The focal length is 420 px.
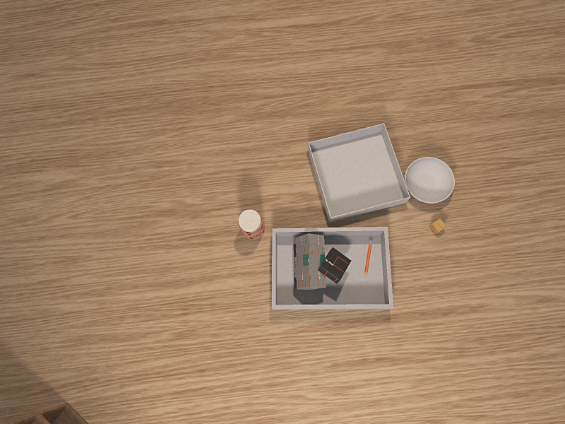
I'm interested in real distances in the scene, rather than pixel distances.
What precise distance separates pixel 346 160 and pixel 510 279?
0.679m

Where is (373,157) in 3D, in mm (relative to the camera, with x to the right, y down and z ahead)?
(330, -195, 1526)

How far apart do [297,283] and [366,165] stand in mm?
496

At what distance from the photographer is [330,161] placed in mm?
1531

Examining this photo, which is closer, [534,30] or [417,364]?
[417,364]

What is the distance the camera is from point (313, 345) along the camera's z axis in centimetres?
137.1

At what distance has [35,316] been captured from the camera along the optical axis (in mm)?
1437

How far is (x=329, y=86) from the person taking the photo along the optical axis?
1613 millimetres

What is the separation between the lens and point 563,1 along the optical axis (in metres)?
1.664

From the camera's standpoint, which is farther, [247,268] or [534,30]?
[534,30]

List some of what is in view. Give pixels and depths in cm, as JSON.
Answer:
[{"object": "box", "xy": [308, 261], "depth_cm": 132.9}, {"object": "jar", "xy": [251, 224], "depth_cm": 135.4}, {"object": "bowl", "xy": [429, 179], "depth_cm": 149.5}, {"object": "bin", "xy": [357, 172], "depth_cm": 151.5}]

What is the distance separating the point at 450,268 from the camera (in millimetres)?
1415

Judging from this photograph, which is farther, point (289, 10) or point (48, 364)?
point (289, 10)

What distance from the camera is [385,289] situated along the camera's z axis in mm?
1381

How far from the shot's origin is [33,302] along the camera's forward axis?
1.450 metres

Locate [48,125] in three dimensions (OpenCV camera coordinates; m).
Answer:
(-0.900, -0.333, 1.624)

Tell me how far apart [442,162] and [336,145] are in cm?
37.3

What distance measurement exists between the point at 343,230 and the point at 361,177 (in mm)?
237
